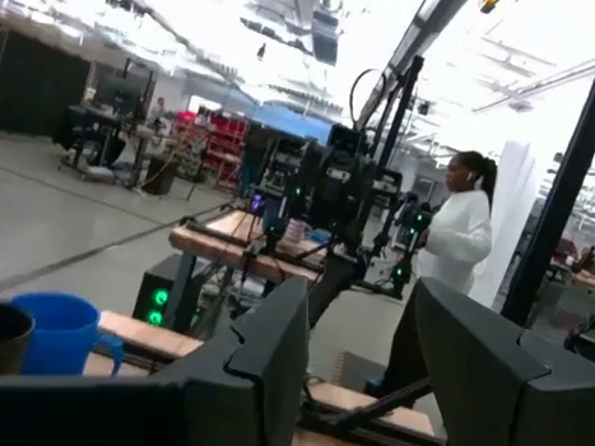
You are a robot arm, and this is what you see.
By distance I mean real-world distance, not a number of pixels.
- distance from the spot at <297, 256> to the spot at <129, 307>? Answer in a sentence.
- The straight-line distance between the spot at <297, 256> and the spot at <129, 307> is 1.43 m.
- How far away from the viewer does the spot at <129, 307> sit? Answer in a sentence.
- The camera is separated from the spot at <129, 307> by 2.78 m.
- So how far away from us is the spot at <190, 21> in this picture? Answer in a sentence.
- The z-distance from the camera to the spot at <190, 21> is 5.18 m.
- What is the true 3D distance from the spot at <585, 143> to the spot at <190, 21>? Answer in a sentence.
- The straight-line distance between the spot at <585, 143> and the spot at <190, 21> is 5.43 m.
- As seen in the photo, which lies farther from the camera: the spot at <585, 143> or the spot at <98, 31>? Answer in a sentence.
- Of the two, the spot at <585, 143> and the spot at <98, 31>, the farther is the spot at <98, 31>.
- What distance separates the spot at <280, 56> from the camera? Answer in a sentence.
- From the viewpoint of this photo, the spot at <280, 56> is 5.10 m away.
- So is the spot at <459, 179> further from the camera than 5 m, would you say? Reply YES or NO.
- NO
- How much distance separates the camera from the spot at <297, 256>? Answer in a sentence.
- From the viewpoint of this photo, the spot at <297, 256> is 1.95 m away.
